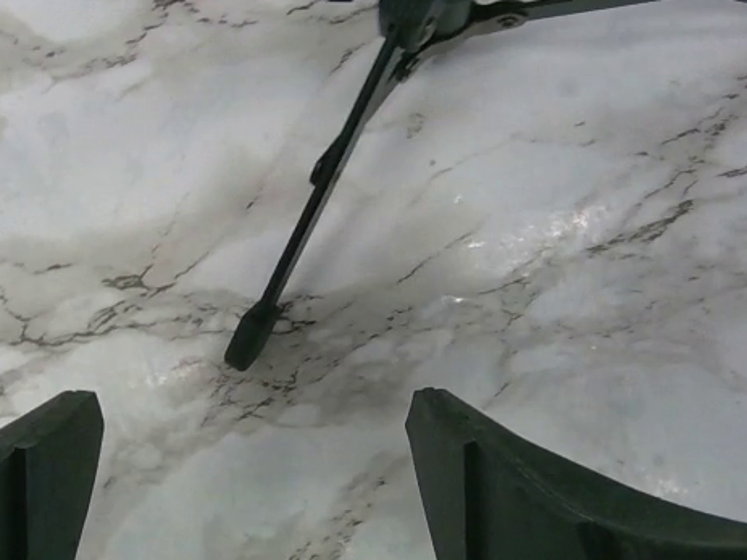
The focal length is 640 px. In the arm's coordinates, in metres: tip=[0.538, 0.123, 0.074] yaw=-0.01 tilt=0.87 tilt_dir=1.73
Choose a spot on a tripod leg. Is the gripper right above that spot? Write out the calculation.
Tripod leg: pixel (255, 326)
Spot straight below the gripper: (295, 382)
Gap right in the picture ~ -0.010 m
Gap up in the picture ~ 0.018 m
Picture right, in the arm's axes = (cos(yaw), sin(yaw)) = (cos(-0.01), sin(-0.01)) = (1.000, -0.010)
Picture up, in the arm's axes = (-sin(yaw), cos(yaw)) = (0.010, 1.000)
Move = gap right * picture right + gap up * picture up = -0.010 * (1.000, -0.010) + 0.018 * (0.010, 1.000) = (-0.010, 0.018) m
Goal = tip + move = (0.538, 0.123) + (-0.010, 0.018) = (0.528, 0.141) m
Distance to move = sqrt((-0.010)**2 + 0.018**2) = 0.021 m
Lined up (within 0.02 m)? 0.021 >= 0.02, so no
